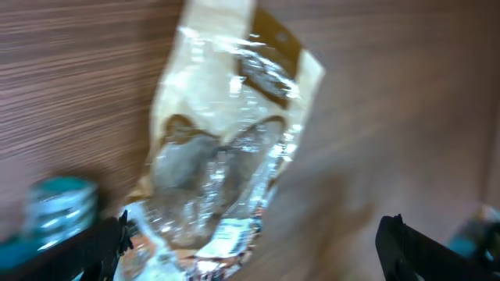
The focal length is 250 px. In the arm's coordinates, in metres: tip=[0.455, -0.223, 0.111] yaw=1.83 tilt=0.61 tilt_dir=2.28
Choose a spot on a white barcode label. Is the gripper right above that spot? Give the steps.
White barcode label: at (233, 231)
Where the gripper would land: (166, 157)
Offset right in the picture ≈ 0.058 m
Offset up in the picture ≈ -0.082 m
Picture right, in the arm's axes = (cos(yaw), sin(yaw)) = (cos(1.83), sin(1.83)) = (-0.256, 0.967)
Picture up, in the arm's axes = (-sin(yaw), cos(yaw)) = (-0.967, -0.256)
Move = offset right × picture right + offset up × picture up = 0.058 × (-0.256, 0.967) + (-0.082) × (-0.967, -0.256) = (0.064, 0.077) m
Goal = tip + move = (0.455, -0.223) + (0.064, 0.077) = (0.519, -0.146) m
Distance to move = √(0.064² + 0.077²) = 0.100 m
Lined up (within 0.02 m)? 0.100 ≥ 0.02, so no
